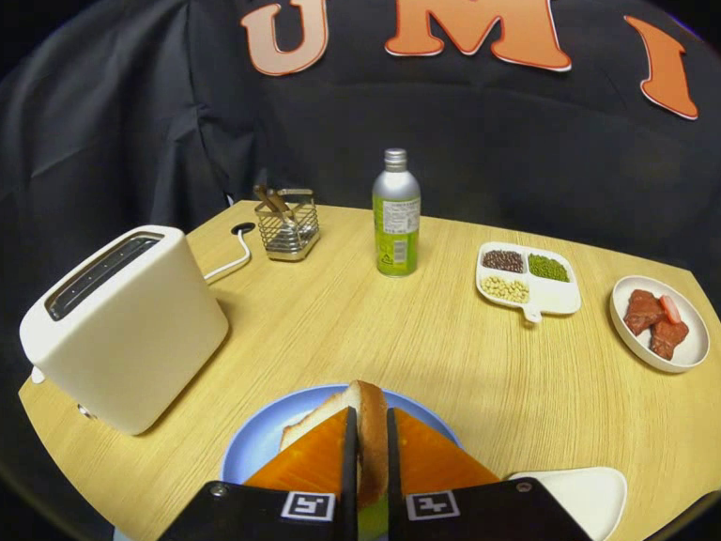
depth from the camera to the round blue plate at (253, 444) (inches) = 8.4
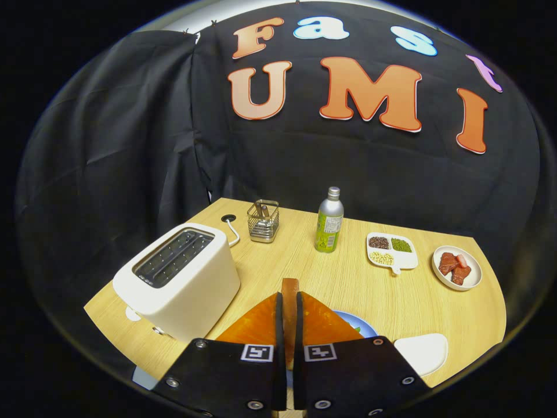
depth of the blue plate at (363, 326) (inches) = 9.6
